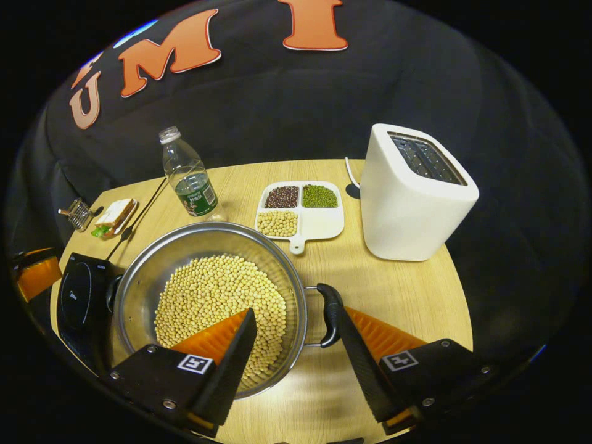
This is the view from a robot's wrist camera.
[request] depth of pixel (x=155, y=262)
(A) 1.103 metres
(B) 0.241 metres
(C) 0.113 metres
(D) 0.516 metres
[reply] (B) 0.241 metres
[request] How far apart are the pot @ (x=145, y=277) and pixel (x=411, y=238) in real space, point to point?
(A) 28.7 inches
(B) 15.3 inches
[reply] (B) 15.3 inches
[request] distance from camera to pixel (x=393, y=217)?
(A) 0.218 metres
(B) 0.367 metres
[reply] (A) 0.218 metres
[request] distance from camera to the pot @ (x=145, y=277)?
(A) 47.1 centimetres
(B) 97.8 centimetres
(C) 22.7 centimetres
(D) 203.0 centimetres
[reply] (C) 22.7 centimetres
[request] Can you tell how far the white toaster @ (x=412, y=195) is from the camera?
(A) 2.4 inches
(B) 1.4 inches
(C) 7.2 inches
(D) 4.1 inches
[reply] (C) 7.2 inches
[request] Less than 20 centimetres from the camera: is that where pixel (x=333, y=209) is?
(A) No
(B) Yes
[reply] (A) No
